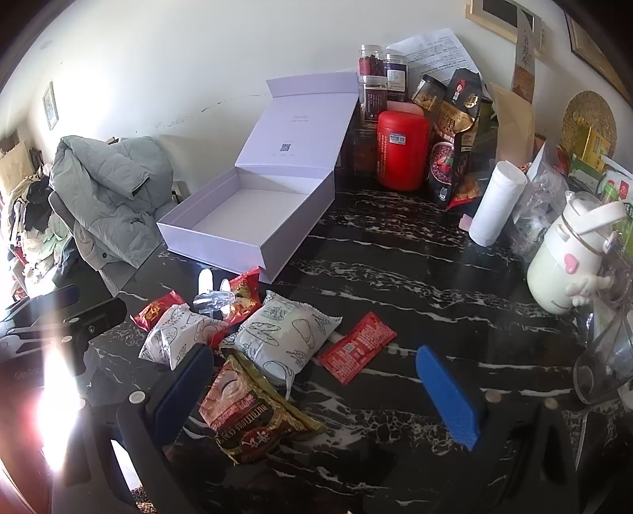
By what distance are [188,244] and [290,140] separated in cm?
28.4

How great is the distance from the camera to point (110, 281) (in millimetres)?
629

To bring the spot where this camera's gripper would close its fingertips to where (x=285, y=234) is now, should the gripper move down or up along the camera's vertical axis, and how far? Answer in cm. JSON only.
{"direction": "up", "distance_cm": 8.6}

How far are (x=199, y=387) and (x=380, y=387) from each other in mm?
168

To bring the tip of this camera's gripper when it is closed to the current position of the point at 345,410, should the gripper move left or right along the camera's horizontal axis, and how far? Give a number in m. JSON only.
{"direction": "right", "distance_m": 0.026}

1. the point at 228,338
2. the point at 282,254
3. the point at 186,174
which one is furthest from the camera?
the point at 186,174

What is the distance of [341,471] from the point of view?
5.88 inches

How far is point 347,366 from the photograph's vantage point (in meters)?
0.213

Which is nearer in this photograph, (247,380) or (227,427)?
(227,427)

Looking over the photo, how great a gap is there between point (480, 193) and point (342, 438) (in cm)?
42.3

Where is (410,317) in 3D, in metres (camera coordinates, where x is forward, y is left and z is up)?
(0.250, -0.105, -0.048)

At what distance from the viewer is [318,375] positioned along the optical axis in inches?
8.47

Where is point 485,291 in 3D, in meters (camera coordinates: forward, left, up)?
(0.261, -0.223, -0.023)

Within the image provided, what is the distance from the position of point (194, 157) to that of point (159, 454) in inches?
38.72

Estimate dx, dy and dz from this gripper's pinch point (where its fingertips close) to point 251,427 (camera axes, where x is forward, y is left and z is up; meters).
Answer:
(0.017, 0.047, -0.074)

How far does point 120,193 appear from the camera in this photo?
1.990ft

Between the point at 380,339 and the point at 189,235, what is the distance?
28.2cm

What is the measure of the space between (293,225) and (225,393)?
221 mm

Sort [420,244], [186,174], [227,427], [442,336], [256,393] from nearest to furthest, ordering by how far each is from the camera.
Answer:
[227,427]
[256,393]
[442,336]
[420,244]
[186,174]

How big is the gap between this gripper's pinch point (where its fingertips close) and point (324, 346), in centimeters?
11.3

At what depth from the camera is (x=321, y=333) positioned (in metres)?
0.231

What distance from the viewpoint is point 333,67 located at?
1.509 feet

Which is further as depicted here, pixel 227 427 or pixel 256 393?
pixel 256 393

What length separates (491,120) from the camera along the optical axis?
1.061ft

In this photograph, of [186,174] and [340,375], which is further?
[186,174]

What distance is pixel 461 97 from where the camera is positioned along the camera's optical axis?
282 millimetres

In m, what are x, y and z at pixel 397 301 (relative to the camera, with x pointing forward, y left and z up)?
(0.266, -0.094, -0.032)
